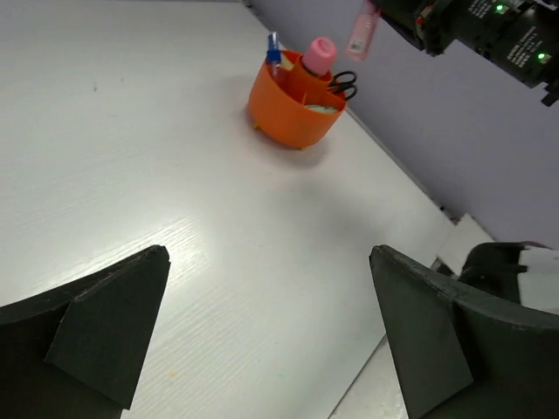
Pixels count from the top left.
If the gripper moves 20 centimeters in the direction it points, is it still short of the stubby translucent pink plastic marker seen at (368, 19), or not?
yes
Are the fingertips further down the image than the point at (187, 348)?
no
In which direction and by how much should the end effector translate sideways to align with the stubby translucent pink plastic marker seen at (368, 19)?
10.6 centimeters right
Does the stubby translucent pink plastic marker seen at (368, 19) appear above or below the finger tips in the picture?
above
